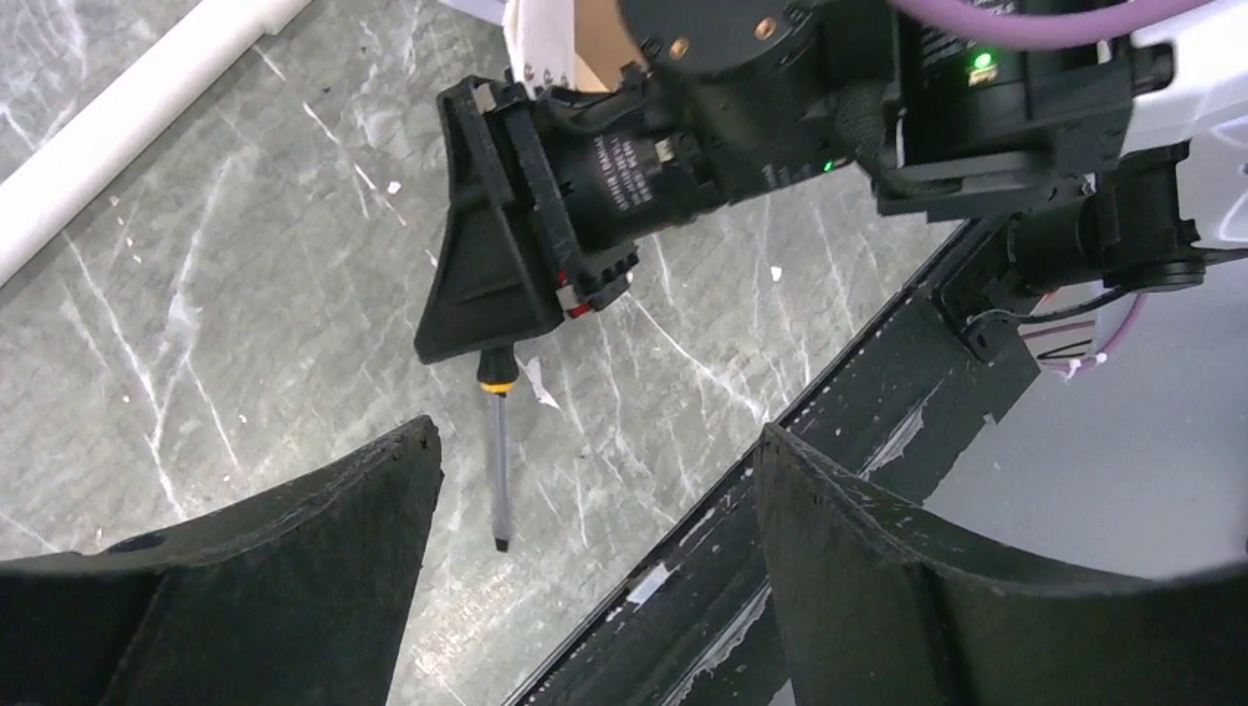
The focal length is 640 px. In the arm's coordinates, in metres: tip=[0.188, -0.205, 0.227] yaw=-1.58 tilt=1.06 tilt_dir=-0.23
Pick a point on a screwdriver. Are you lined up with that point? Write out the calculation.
Screwdriver: pixel (496, 368)
Spot straight below the gripper: (472, 436)
Gap right in the image: about 0.003 m
Gap up in the image: about 0.032 m
Image right, in the arm's axes = (cos(yaw), sin(yaw)) = (cos(-1.58), sin(-1.58)) = (-0.009, -1.000)
Image up, in the arm's axes = (-sin(yaw), cos(yaw)) = (1.000, -0.009)
Move = gap right * image right + gap up * image up = 0.003 * (-0.009, -1.000) + 0.032 * (1.000, -0.009) = (0.032, -0.003) m
Target = tip + move = (0.188, -0.205) + (0.032, -0.003) = (0.220, -0.208) m
Length of the move = sqrt(0.032^2 + (-0.003)^2) = 0.032 m
Lined up (within 0.02 m)? 0.032 >= 0.02, so no
